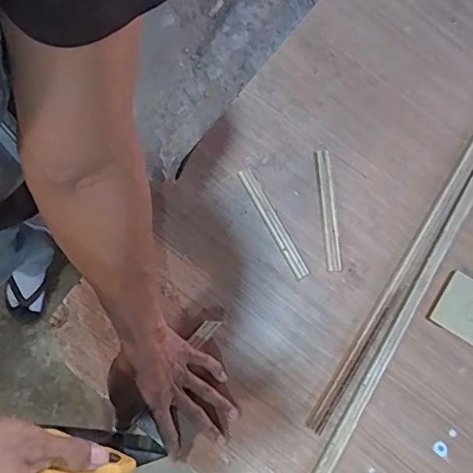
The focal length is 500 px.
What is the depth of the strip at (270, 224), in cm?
63.8
